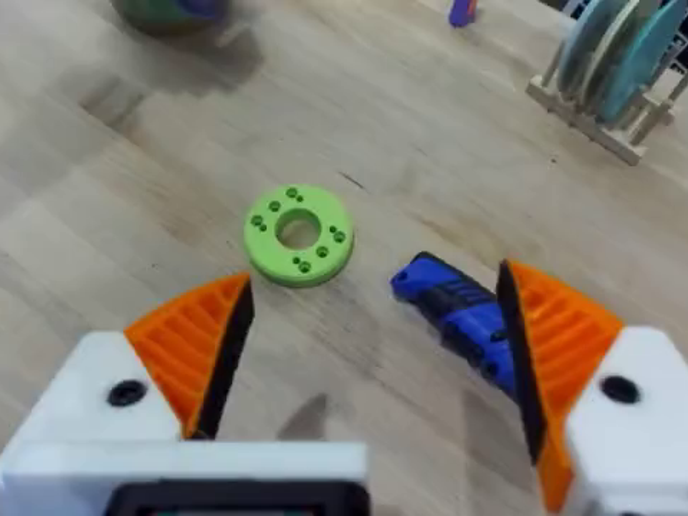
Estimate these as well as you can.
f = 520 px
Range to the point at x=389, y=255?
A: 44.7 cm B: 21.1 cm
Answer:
A
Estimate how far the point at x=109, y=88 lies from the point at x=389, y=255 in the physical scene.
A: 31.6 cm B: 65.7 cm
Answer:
A
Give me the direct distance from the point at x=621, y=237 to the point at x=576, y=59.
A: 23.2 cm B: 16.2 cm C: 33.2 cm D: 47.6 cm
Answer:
B
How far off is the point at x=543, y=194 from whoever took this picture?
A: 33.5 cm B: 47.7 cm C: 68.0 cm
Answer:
B
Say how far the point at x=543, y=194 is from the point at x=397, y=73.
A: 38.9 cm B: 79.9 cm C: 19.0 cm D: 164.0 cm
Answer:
C
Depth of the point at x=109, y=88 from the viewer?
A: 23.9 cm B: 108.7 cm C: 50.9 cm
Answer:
C
